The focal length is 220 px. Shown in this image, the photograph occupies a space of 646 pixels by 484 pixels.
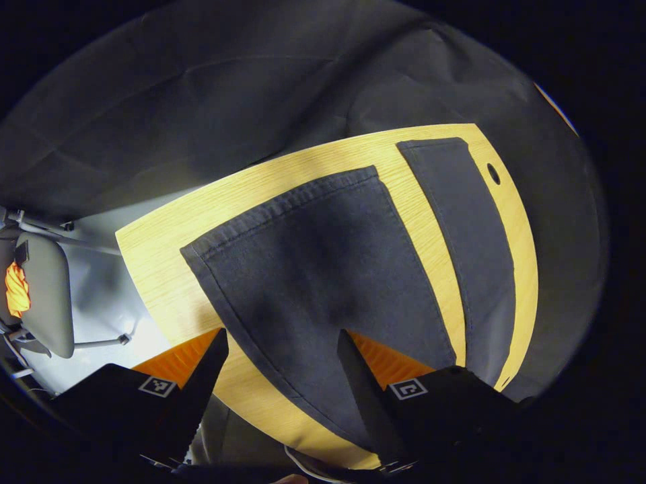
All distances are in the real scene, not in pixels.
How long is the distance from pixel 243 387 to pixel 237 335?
0.066 metres

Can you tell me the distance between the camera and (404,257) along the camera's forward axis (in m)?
0.208

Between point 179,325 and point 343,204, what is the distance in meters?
0.182

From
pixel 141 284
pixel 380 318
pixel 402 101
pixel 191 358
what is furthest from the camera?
pixel 402 101

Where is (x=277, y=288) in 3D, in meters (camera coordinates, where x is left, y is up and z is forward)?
(0.035, -0.042, 0.161)

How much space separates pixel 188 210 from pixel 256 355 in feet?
0.482

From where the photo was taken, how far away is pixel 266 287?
158 millimetres

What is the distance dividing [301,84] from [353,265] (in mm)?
558

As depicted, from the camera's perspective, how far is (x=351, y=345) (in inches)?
4.78

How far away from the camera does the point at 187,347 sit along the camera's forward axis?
95mm

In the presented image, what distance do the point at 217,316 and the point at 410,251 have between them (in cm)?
19.3

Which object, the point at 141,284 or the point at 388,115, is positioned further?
the point at 388,115

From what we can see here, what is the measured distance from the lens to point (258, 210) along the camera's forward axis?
6.30 inches

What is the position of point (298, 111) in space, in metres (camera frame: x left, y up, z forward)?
(0.055, 0.463, 0.558)

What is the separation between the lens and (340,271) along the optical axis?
0.183 m

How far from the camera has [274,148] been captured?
0.730m

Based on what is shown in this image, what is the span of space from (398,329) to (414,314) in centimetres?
2.7

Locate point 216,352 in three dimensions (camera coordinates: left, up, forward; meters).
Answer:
(0.063, -0.079, 0.105)

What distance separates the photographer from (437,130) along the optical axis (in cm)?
27.3

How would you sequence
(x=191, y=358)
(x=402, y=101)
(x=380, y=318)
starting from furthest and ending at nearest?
(x=402, y=101) > (x=380, y=318) > (x=191, y=358)

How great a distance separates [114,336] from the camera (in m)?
0.523

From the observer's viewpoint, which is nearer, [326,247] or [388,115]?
[326,247]

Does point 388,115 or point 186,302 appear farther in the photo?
point 388,115
